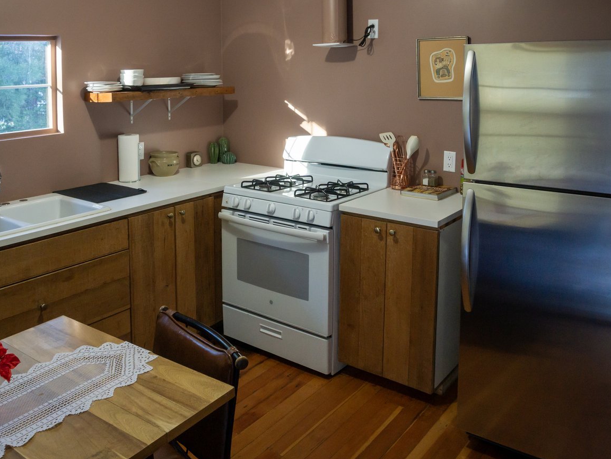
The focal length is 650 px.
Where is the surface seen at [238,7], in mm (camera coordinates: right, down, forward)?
(-447, -1475, 4279)

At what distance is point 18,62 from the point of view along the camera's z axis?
3292mm

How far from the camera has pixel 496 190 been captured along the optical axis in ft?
8.42

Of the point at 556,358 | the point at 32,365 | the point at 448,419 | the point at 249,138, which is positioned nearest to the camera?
the point at 32,365

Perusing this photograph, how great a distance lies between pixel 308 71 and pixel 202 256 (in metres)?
1.33

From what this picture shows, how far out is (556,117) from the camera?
7.87 ft

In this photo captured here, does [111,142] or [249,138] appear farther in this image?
[249,138]

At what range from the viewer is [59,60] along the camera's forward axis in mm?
3392

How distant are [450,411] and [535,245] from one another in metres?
1.05

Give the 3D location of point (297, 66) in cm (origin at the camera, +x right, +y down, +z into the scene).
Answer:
(-5, -103, 407)

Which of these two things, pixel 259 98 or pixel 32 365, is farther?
pixel 259 98

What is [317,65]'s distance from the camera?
398 centimetres

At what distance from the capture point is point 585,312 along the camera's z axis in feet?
8.08

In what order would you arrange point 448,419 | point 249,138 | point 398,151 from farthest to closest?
point 249,138 → point 398,151 → point 448,419

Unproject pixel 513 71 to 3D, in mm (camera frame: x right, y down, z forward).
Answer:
(773, -588, 2453)

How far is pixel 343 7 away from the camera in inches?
144

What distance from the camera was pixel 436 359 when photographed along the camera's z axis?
315cm

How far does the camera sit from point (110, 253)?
3.13 m

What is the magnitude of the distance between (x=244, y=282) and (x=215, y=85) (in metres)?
1.30

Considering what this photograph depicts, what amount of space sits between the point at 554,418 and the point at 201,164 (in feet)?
8.99

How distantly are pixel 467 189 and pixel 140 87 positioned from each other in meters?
1.95

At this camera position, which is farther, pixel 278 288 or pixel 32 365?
pixel 278 288

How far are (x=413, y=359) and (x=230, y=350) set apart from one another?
154 centimetres
